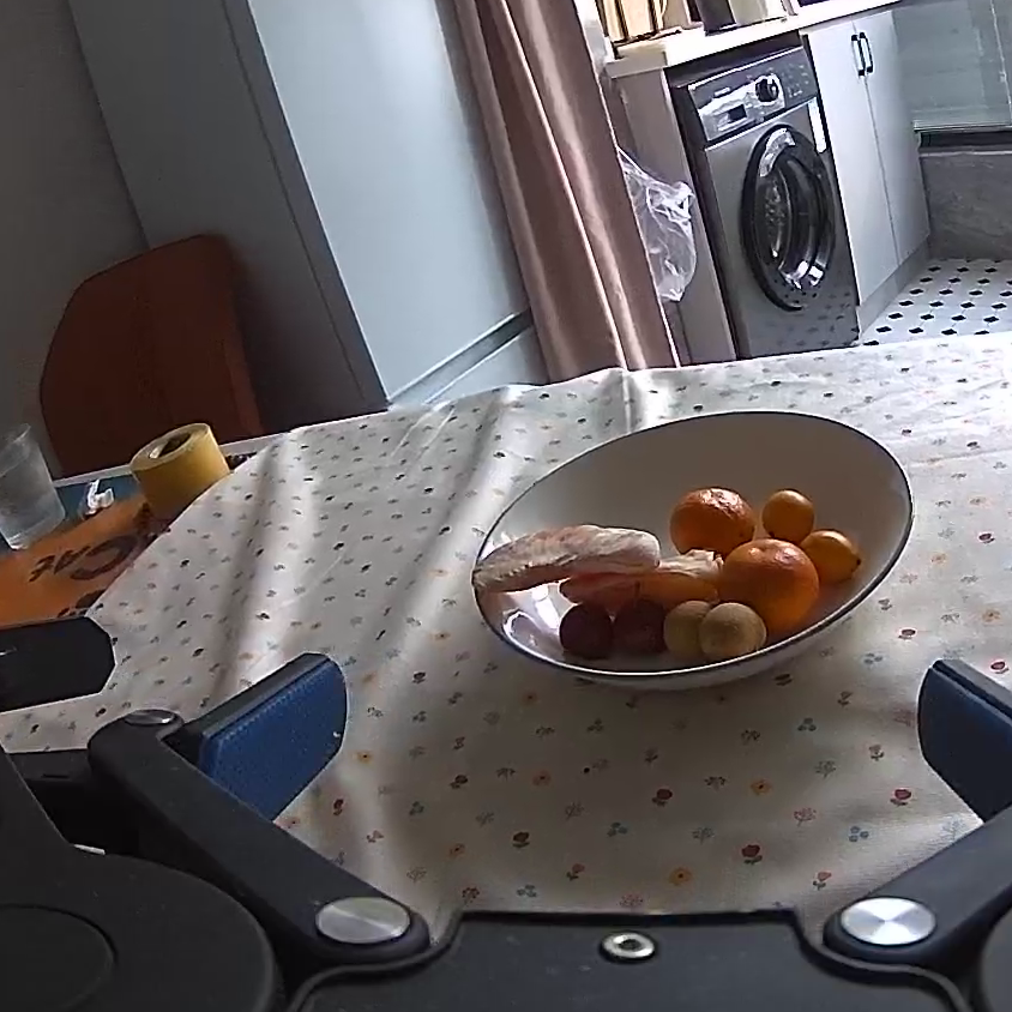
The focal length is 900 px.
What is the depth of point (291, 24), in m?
1.02
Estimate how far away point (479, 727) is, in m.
0.38
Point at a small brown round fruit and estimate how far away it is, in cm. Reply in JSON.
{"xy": [732, 630], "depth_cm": 33.7}
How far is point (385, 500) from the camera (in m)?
0.59
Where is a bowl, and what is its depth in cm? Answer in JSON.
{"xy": [632, 477], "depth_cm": 48.3}
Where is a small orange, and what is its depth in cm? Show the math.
Pixel: (711, 520)
Endpoints: (669, 521), (756, 521)
Span in pixels = 756 - 669 = 87 px
True span ≈ 4.0 cm
Distance = focal length · true span / span in pixels = 900 · 4.0 / 87 = 41.4 cm
